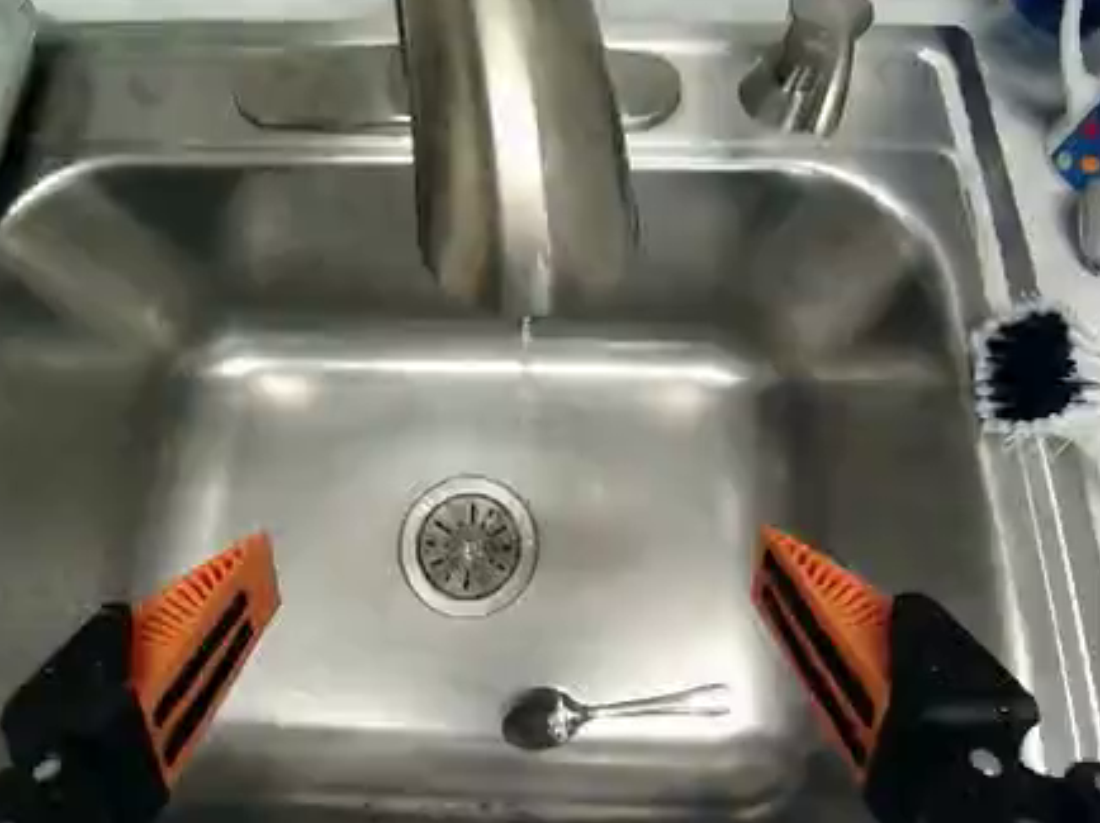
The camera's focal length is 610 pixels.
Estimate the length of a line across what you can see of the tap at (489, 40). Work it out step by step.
Real size ≈ 4.5 cm
Endpoints: (401, 52), (599, 26)
Size in pixels = sqrt((599 - 401)^2 + (52 - 26)^2) = 200 px
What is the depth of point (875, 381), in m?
0.361
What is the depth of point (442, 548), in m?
0.490
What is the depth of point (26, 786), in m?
0.100
